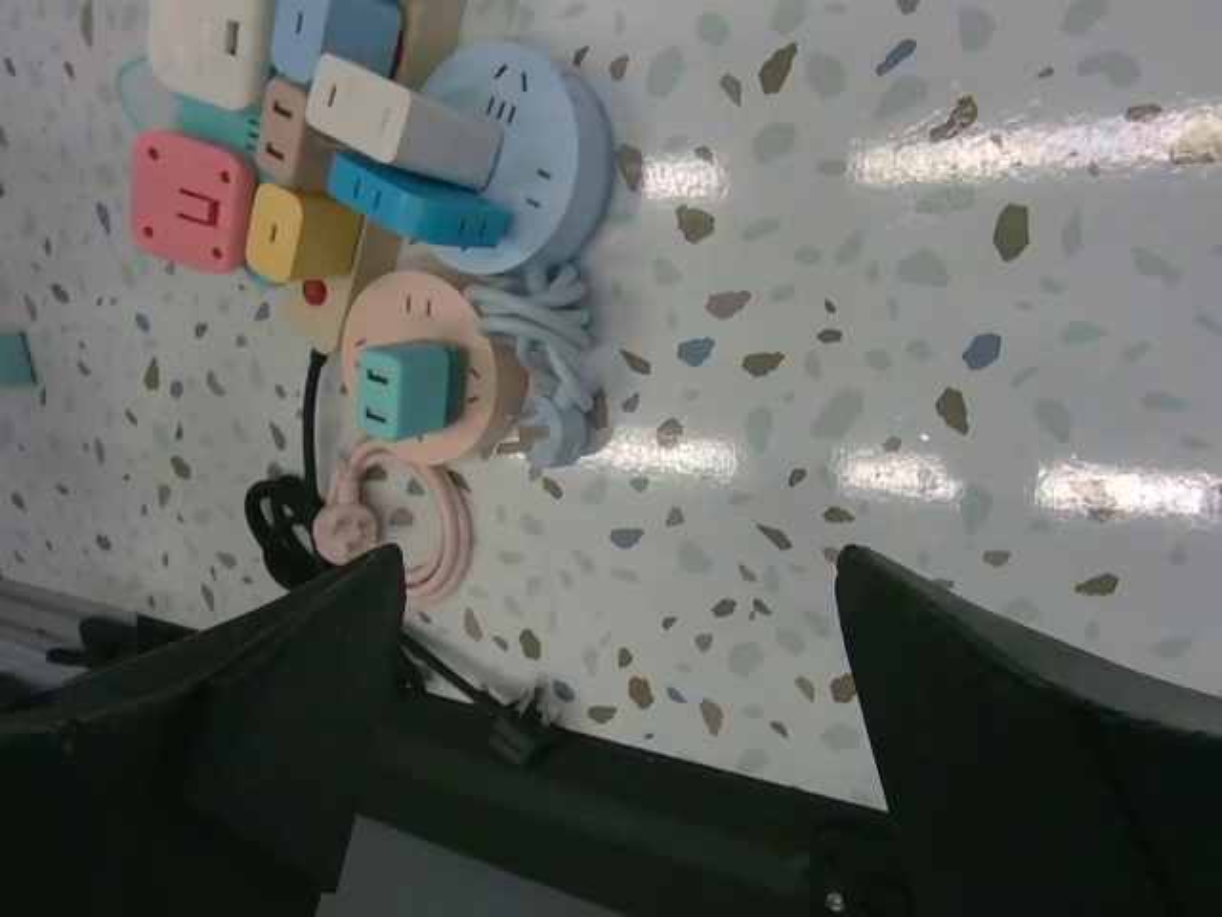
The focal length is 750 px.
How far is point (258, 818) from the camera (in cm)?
9.0
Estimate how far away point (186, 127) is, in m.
0.391
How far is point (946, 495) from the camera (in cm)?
31.6
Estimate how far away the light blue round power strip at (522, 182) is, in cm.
31.5
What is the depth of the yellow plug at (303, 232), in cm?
34.0
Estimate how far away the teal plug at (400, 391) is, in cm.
35.7
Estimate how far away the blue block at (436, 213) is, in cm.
29.9
